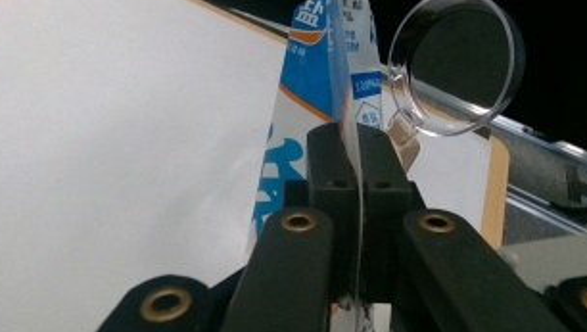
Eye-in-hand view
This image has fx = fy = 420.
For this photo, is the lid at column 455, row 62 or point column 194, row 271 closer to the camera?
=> the lid at column 455, row 62
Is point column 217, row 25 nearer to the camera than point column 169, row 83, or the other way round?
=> Point column 169, row 83, I think.
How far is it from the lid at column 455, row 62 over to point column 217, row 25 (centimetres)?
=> About 31.0 cm, straight-line.
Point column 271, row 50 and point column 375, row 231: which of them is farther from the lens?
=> The farther one is point column 271, row 50.
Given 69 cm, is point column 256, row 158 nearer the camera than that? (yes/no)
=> Yes
